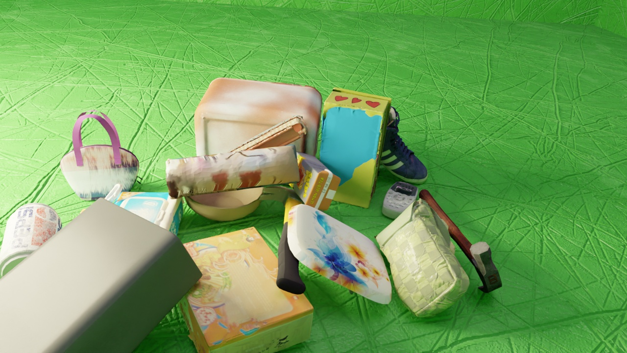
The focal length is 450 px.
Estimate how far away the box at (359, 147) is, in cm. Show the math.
Edge pixels: (360, 92), (340, 202)
Real size parallel to the image plane ≈ 22.4 cm
Size in pixels = √((360 - 340)² + (202 - 92)²) = 112 px
Distance = focal length · real size / size in pixels = 450 · 22.4 / 112 = 90.0 cm
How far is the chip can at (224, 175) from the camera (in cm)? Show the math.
Edge pixels: (166, 179), (297, 164)
Real size parallel to the image plane ≈ 23.5 cm
Size in pixels = √((297 - 166)² + (179 - 164)²) = 132 px
Distance = focal length · real size / size in pixels = 450 · 23.5 / 132 = 80.1 cm
